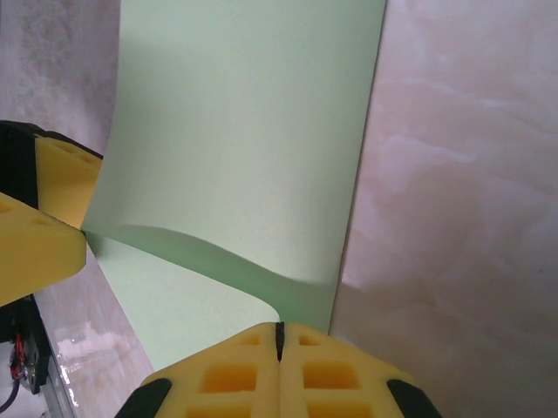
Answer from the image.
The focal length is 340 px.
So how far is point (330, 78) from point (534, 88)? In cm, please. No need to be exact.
They're about 5 centimetres apart.
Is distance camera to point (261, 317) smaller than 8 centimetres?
No.
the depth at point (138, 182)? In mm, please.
Around 137 millimetres.
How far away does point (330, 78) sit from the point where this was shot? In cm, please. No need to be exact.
Looks like 10 centimetres.
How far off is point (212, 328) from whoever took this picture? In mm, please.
Somewhere near 121 millimetres.
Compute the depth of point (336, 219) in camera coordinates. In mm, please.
Roughly 100 millimetres.
